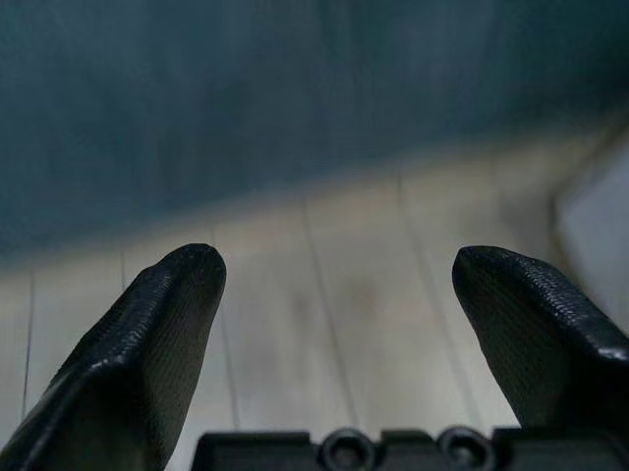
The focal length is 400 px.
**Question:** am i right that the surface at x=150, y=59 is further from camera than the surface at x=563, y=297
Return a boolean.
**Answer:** True

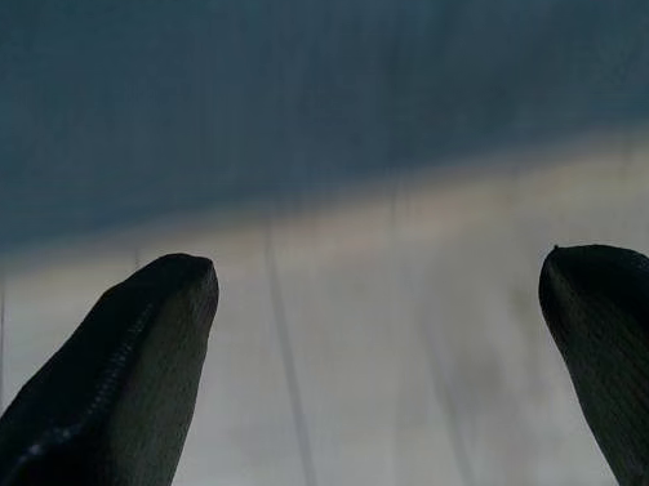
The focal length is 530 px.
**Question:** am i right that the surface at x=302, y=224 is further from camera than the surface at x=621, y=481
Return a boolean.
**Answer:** True

